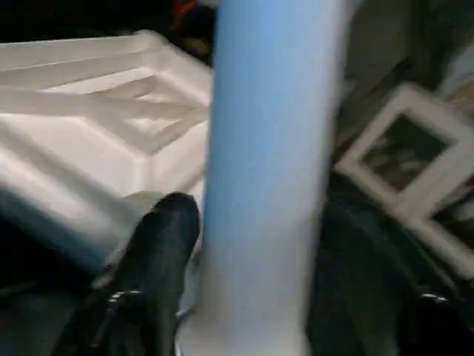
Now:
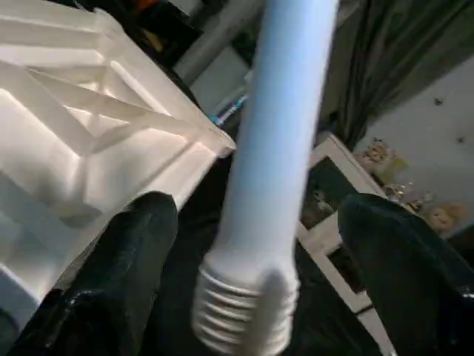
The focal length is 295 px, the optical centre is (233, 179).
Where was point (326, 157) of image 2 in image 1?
[406, 110]
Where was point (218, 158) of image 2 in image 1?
hidden
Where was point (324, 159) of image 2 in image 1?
[403, 114]
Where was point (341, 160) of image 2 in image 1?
[423, 109]
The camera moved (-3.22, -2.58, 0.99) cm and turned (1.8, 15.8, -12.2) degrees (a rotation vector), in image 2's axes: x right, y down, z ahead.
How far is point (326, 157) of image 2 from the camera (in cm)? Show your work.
Match in image 1: (406, 110)
Lens distortion: small
Without the rotation = (406, 110) rotated by (-1.8, -15.8, 12.2) degrees = (318, 152)
Parallax in x = 318 - 326 = -8 px, too small to triangulate
Depth ~ 148.2 cm
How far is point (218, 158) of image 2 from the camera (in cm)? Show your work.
Match in image 1: hidden, so can't triangulate
Depth ~ 58.1 cm
